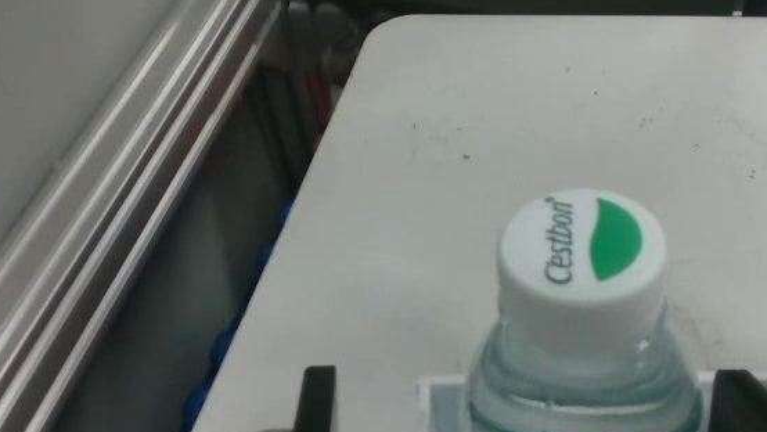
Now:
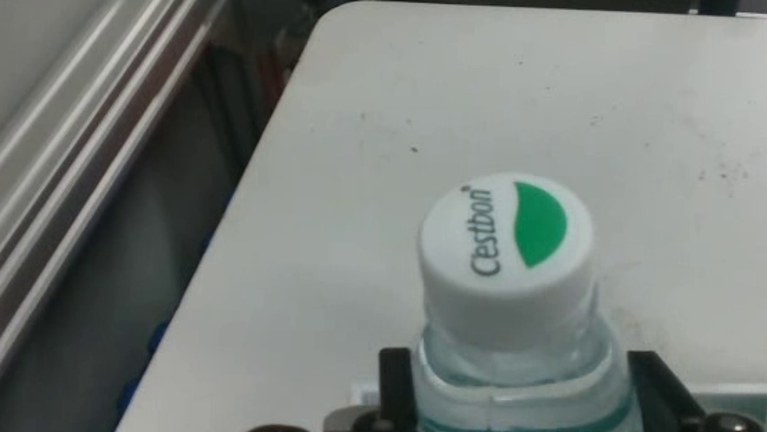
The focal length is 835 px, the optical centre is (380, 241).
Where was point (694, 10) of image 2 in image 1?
[738, 12]
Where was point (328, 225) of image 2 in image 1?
[385, 231]
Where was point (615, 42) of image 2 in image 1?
[660, 46]
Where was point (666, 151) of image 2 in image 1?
[716, 151]
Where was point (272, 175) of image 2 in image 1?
[329, 185]
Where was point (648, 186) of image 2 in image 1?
[699, 185]
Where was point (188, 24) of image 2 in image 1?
[240, 44]
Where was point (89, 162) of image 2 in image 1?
[152, 179]
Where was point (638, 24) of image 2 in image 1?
[683, 27]
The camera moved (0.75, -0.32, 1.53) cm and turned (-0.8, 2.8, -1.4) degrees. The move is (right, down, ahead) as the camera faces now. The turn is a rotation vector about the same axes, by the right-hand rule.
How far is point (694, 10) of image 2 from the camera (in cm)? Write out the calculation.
Match in image 1: (738, 12)
Lens distortion: small
With the camera's turn undone = (738, 12) rotated by (0.8, -2.8, 1.4) degrees = (697, 12)
Parallax in x = 697 - 694 = 3 px, too small to triangulate
Estimated depth ≈ 56.0 cm
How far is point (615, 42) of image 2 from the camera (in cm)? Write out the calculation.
Match in image 1: (660, 46)
Lens distortion: small
With the camera's turn undone = (660, 46) rotated by (0.8, -2.8, 1.4) degrees = (621, 43)
Parallax in x = 621 - 615 = 6 px, too small to triangulate
Estimated depth ≈ 50.4 cm
